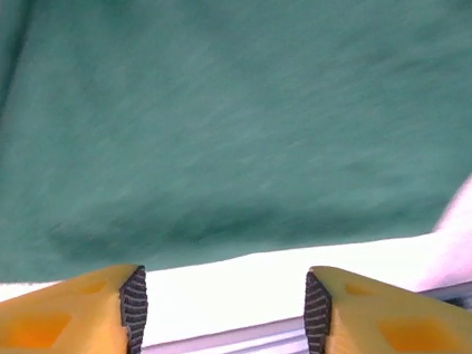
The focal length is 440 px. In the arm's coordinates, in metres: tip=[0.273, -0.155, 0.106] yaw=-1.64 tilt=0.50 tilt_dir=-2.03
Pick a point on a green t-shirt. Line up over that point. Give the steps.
Green t-shirt: pixel (251, 60)
Spot straight below the gripper: (110, 81)
Error right in the picture ≈ 0.060 m
Error up in the picture ≈ -0.006 m, after correcting for the viewing angle (in raw pixels, the point is above the landing spot)
Picture right, in the arm's axes = (cos(yaw), sin(yaw)) = (cos(-1.64), sin(-1.64)) = (-0.069, -0.998)
Picture up, in the arm's axes = (-sin(yaw), cos(yaw)) = (0.998, -0.069)
Move = error right × picture right + error up × picture up = 0.060 × (-0.069, -0.998) + (-0.006) × (0.998, -0.069) = (-0.010, -0.059) m
Target = tip + move = (0.273, -0.155) + (-0.010, -0.059) = (0.263, -0.214) m
Length of the move = √((-0.010)² + (-0.059)²) = 0.060 m
Lined up already (within 0.02 m)? 0.060 ≥ 0.02, so no
